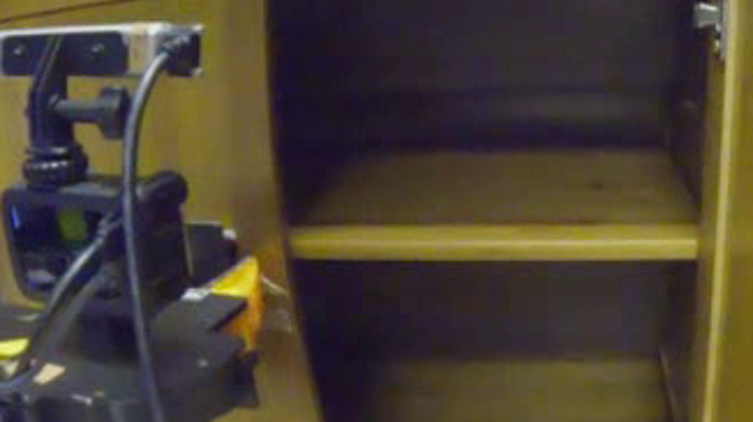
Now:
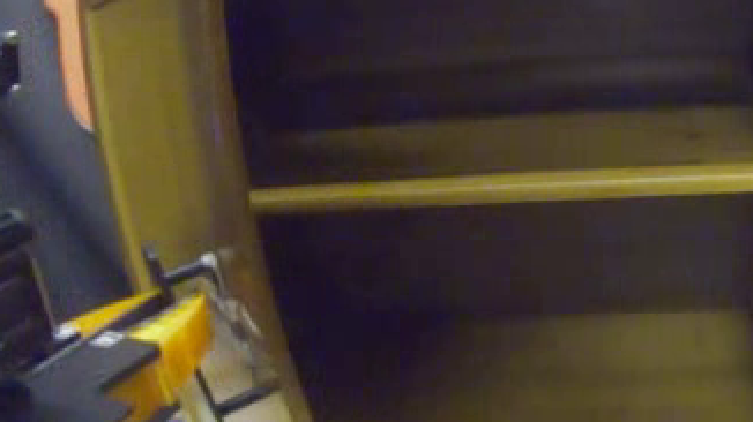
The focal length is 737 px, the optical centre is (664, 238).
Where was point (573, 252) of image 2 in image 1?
[474, 297]
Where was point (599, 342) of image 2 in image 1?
[496, 394]
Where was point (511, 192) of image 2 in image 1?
[384, 251]
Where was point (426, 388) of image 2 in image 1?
out of view
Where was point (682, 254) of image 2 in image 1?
[588, 303]
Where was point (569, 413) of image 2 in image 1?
out of view
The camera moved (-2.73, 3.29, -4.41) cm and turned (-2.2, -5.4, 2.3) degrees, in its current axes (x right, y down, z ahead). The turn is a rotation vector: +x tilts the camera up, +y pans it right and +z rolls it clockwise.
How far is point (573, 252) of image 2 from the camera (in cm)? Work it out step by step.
Same point in image 1: (474, 297)
Lens distortion: too large to triangulate
Depth by eye: about 90.4 cm
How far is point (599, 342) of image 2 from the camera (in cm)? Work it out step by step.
Same point in image 1: (496, 394)
Lens distortion: too large to triangulate
Depth by eye: about 83.4 cm
